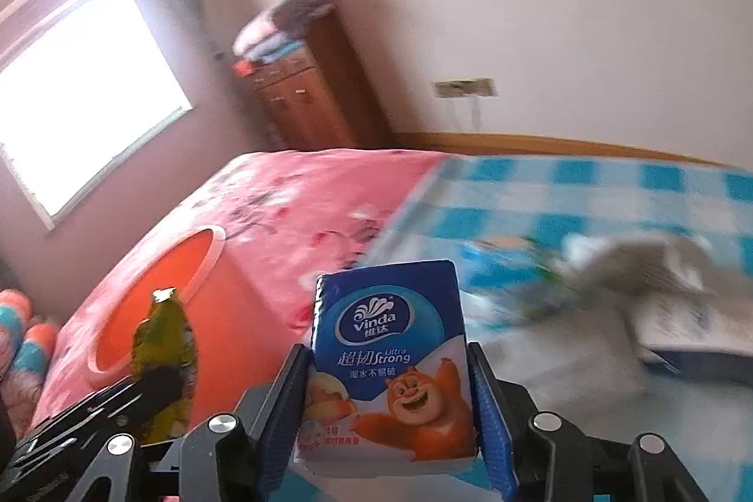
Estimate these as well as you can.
Camera depth of the orange bin at column 239, row 323 relative to the snack bag at column 165, row 343: farther.
Relative to the orange bin at column 239, row 323, the blue Vinda tissue pack is on the right in the image.
the depth move for the orange bin at column 239, row 323 to reach the blue Vinda tissue pack, relative to the camera, is closer
With respect to the blue Vinda tissue pack, the snack bag at column 165, row 343 is positioned to the left in the frame.
